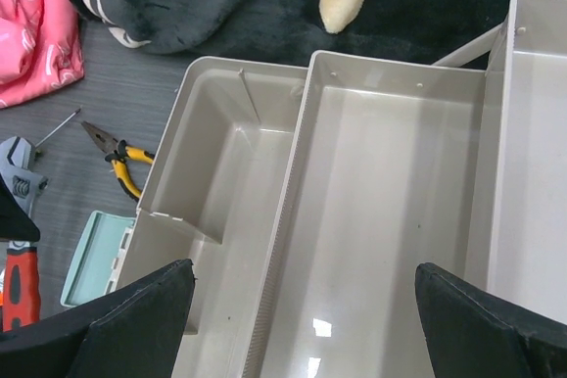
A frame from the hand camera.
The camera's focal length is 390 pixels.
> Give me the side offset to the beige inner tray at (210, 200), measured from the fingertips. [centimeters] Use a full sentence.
I need to move sideways to line up with the beige inner tray at (210, 200), and the move is 11.1 cm to the left.
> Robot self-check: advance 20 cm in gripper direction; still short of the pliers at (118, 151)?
Yes.
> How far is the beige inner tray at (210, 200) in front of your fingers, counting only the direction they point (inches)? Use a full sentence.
The remaining forward travel before the fingers are even with the beige inner tray at (210, 200) is 8.8 in.
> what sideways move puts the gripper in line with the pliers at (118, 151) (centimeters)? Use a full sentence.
The horizontal offset in the image from the tool tip to the pliers at (118, 151) is 22.9 cm to the left.
